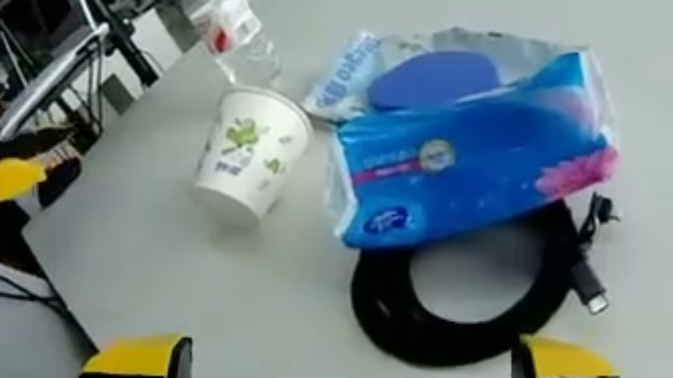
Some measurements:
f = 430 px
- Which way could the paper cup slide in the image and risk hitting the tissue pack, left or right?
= right
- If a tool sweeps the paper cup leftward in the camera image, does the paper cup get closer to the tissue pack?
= no
